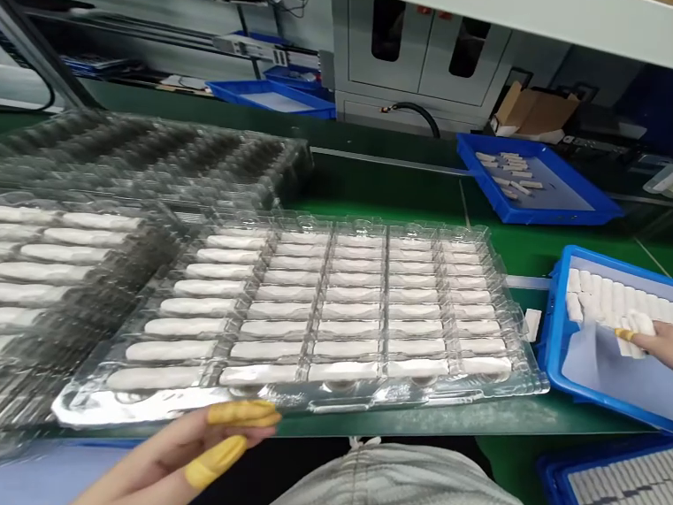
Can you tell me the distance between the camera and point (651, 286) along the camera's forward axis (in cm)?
42.4

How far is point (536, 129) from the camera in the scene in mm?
960

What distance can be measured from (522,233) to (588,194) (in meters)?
0.323

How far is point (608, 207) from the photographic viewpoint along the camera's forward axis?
0.596 metres

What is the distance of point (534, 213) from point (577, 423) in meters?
0.559

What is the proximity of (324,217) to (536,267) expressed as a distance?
1.815 feet

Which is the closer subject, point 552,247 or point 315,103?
point 552,247

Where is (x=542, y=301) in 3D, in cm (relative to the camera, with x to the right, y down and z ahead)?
(39.5, 13.1, 45.3)

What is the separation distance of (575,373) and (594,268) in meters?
0.313

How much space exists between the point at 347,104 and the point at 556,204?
1143mm

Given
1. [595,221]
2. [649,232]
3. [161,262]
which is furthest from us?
[649,232]

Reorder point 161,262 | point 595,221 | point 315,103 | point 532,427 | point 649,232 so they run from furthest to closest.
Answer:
point 315,103, point 649,232, point 595,221, point 161,262, point 532,427

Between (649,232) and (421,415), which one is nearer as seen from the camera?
(421,415)

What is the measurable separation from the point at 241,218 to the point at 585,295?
680mm

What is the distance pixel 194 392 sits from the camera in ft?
1.090

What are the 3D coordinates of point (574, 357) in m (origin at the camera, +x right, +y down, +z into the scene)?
(0.362, 0.222, 0.345)

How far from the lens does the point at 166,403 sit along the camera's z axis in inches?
13.01

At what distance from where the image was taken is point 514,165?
83.1 cm

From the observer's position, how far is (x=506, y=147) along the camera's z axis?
88.9cm

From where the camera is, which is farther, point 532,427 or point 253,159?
point 253,159

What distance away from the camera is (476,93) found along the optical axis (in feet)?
3.597

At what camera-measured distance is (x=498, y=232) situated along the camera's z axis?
25.95 inches

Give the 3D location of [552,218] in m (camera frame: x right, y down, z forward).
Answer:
(0.546, -0.119, 0.582)
